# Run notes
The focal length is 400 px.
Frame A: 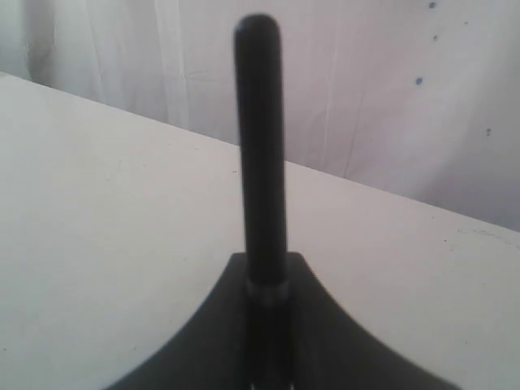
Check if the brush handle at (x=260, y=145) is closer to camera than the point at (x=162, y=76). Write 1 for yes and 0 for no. 1
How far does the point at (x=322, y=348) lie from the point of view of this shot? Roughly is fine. 7 cm or so.
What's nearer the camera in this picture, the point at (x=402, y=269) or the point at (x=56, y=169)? the point at (x=402, y=269)
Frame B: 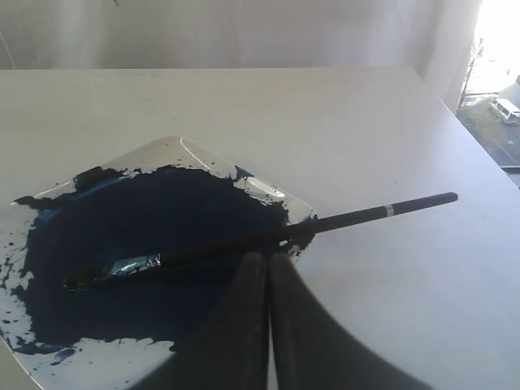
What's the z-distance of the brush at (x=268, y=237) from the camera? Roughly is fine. Maybe 34 cm.
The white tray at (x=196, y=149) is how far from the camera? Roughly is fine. Maybe 44 cm.
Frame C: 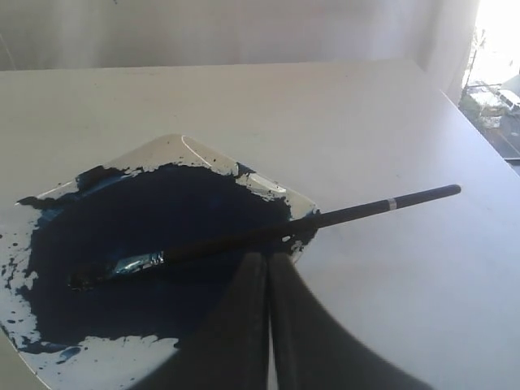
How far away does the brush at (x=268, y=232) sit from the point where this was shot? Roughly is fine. Roughly 33 cm.
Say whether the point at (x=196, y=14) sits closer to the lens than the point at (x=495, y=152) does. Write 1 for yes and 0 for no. 0
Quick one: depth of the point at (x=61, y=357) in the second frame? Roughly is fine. 26 cm.
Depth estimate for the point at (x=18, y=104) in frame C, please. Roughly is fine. 60 cm or so.
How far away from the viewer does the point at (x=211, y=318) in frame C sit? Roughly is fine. 9 cm or so.
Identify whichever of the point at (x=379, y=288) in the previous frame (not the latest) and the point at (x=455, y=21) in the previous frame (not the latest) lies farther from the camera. Probably the point at (x=455, y=21) in the previous frame (not the latest).
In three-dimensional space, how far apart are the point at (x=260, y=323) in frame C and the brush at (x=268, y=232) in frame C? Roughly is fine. 24 cm
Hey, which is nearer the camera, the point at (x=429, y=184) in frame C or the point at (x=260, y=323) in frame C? the point at (x=260, y=323) in frame C
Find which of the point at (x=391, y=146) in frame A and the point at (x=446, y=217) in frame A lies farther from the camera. Looks like the point at (x=391, y=146) in frame A.
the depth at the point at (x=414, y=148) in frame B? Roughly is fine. Estimated at 48 cm.
